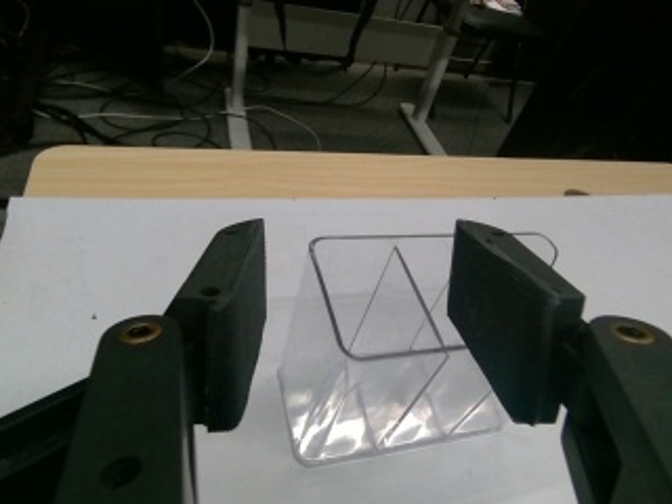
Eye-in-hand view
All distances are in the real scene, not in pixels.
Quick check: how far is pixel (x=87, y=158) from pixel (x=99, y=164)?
0.014 m.
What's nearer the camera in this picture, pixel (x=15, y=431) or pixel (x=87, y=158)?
Pixel (x=15, y=431).
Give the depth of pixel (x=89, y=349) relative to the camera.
0.245 m.
